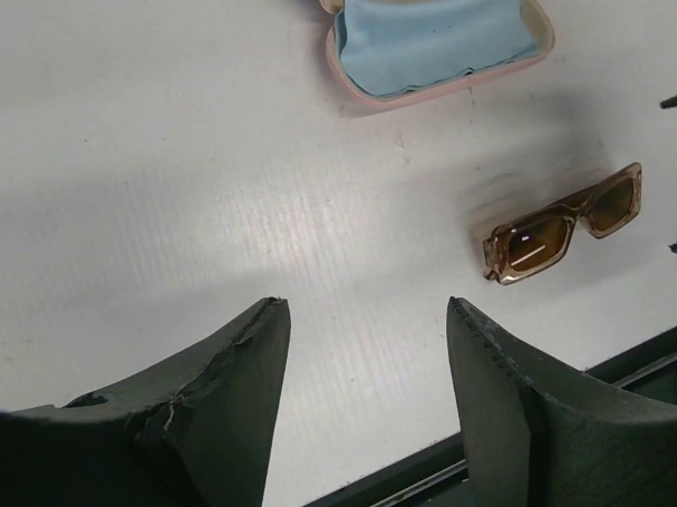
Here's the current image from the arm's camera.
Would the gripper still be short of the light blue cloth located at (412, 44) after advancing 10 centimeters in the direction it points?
yes
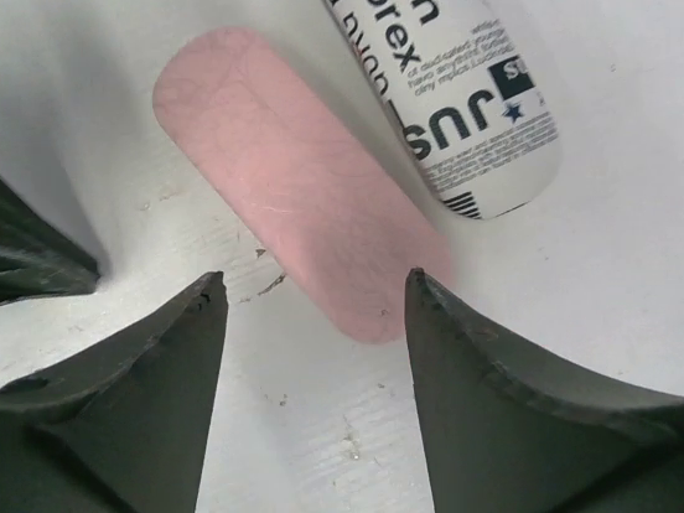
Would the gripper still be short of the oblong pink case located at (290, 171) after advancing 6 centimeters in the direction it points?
yes
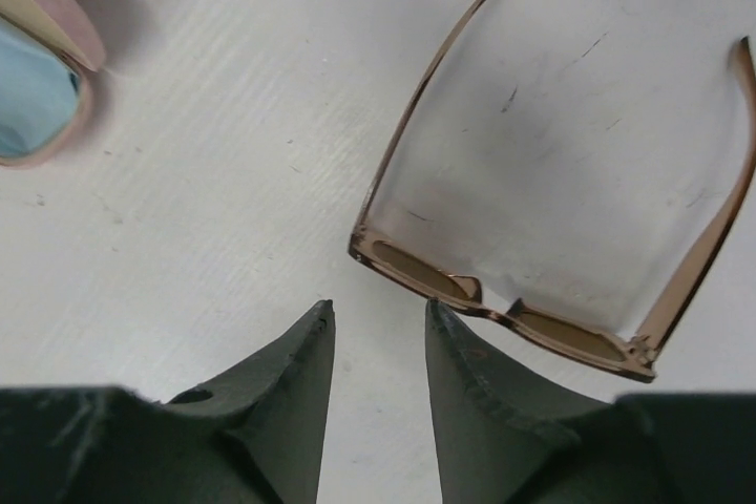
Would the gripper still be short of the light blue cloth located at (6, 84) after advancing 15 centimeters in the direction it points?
no
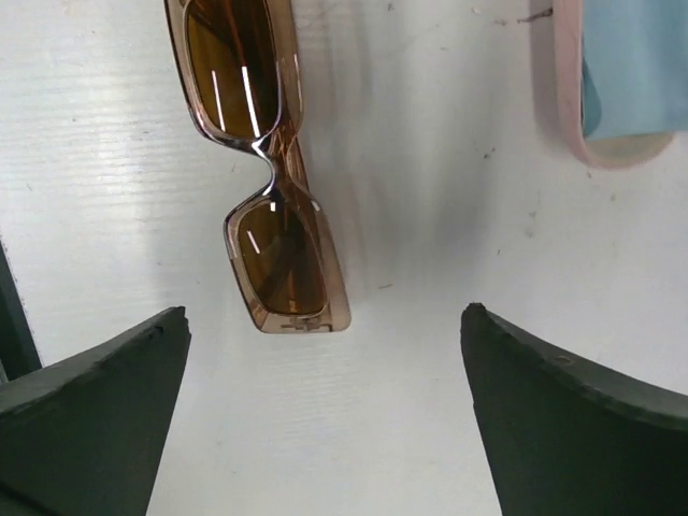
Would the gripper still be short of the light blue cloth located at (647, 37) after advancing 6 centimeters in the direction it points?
yes
